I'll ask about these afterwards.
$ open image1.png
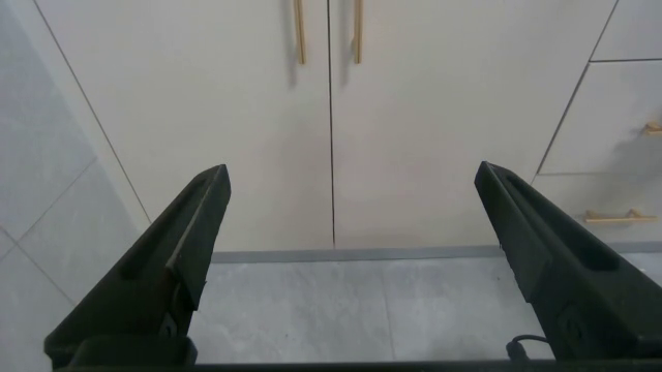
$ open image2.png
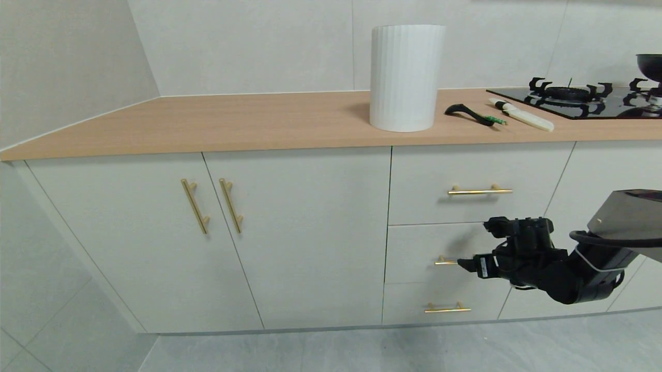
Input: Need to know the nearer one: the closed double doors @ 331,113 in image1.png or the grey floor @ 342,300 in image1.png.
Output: closed double doors
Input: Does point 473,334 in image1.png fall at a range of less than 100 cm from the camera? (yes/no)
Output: yes
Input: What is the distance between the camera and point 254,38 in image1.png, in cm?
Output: 49.5
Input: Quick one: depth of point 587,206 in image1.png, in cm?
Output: 72.3
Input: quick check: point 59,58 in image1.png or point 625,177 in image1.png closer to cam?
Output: point 59,58 in image1.png
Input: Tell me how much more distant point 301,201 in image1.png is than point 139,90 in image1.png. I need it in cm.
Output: 16.1
